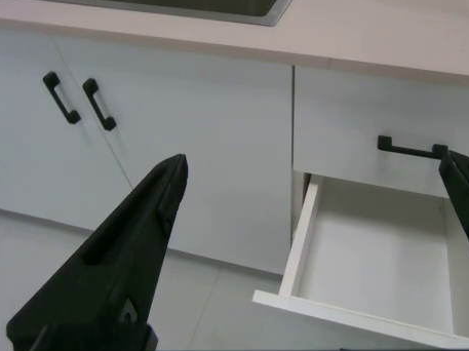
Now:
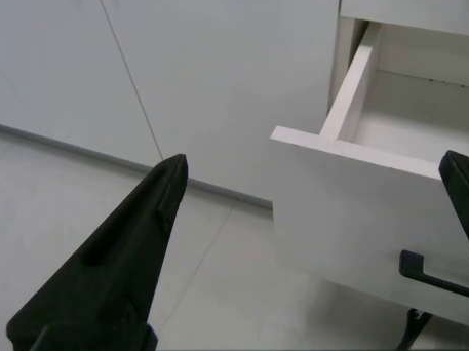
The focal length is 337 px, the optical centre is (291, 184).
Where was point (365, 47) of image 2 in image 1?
[313, 185]
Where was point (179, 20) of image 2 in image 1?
hidden
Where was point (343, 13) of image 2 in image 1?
[294, 169]
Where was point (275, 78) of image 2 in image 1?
[248, 198]
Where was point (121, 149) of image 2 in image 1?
hidden
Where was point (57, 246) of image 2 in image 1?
hidden
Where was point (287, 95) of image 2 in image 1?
[259, 208]
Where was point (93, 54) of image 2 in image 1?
[99, 176]
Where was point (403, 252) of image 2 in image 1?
[342, 348]
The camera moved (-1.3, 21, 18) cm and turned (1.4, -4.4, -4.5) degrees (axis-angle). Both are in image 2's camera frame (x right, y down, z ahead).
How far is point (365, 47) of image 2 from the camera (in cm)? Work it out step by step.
In image 1: (313, 185)
Lens distortion: small
Corrected for the turn = (313, 185) rotated by (-1.4, 4.4, 4.5) degrees = (339, 196)
Disparity in y = 196 - 47 = 149 px
Pixels from centre = 196 - 184 = 12 px
Depth = (focal length · move down - pixels from centre · move ahead) / disparity = (337 · 21 - 12 · 18) / 149 = (7077 - 216) / 149 = 6861 / 149 = 46.0 cm
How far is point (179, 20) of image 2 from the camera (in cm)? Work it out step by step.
In image 1: hidden, so can't triangulate
Depth ≈ 51.4 cm
